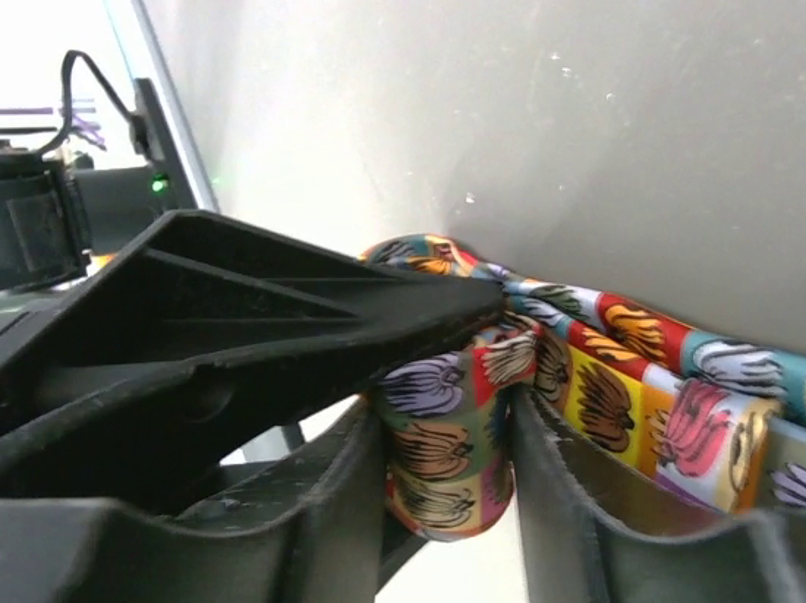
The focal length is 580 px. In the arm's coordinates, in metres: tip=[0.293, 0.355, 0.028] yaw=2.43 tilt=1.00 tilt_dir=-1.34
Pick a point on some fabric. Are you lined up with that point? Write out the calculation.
Fabric: at (737, 425)
Going straight down, the gripper lands at: (506, 378)
Gap right in the picture ~ 0.072 m
Gap up in the picture ~ 0.025 m (measured parallel to the ground, though from here the point appears below the landing spot)
Picture right, in the arm's axes = (cos(yaw), sin(yaw)) = (cos(2.43), sin(2.43)) = (-0.757, 0.653)
Picture up, in the arm's axes = (-sin(yaw), cos(yaw)) = (-0.653, -0.757)
Move = gap right * picture right + gap up * picture up = 0.072 * (-0.757, 0.653) + 0.025 * (-0.653, -0.757) = (-0.071, 0.028) m
Goal = tip + move = (0.293, 0.355) + (-0.071, 0.028) = (0.222, 0.383) m
Distance to move = sqrt((-0.071)**2 + 0.028**2) = 0.076 m
Lined up (within 0.02 m)? 0.076 >= 0.02, so no
